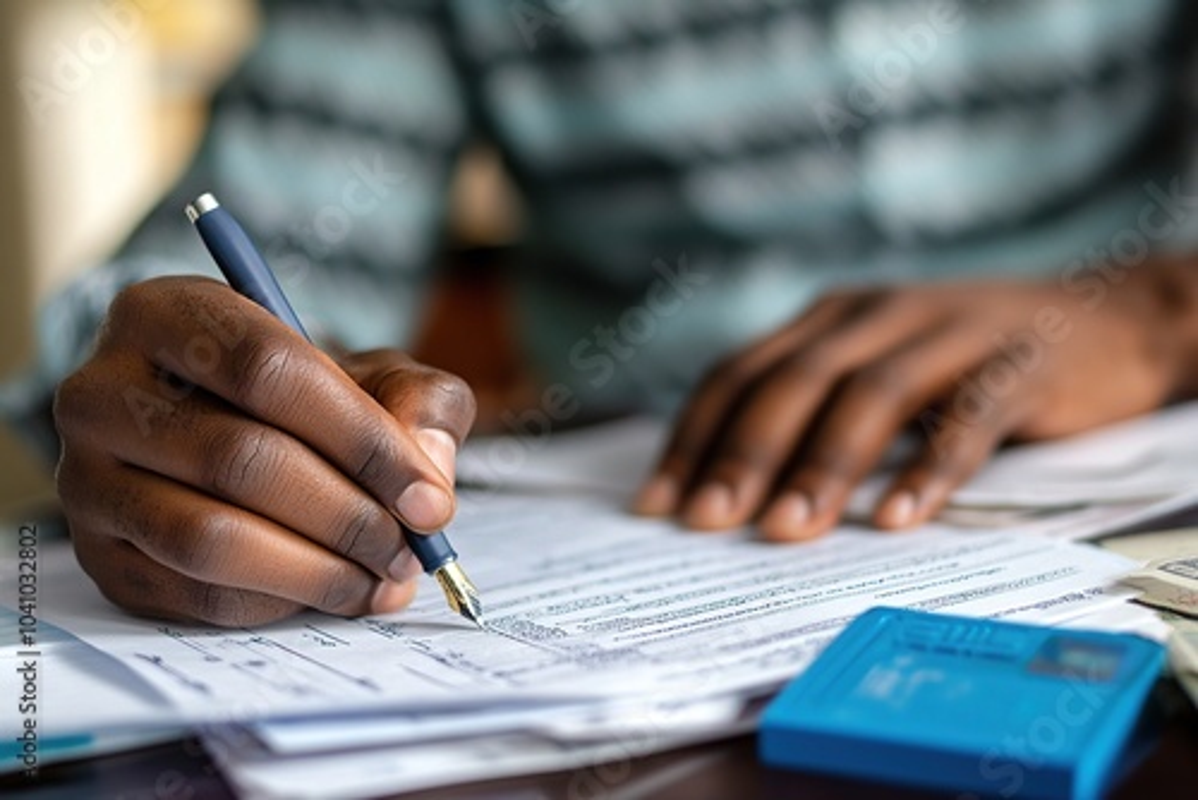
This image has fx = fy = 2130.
Sanity check: how long is the white paper form at (x=590, y=611) really?
265 millimetres.
Not the pixel distance, the real one: how far is the white paper form at (x=590, y=611) from the navy blue pen at (x=279, y=305)?
111 millimetres.
Give me the range from the camera to the white paper form at (x=590, y=611).
533 millimetres.
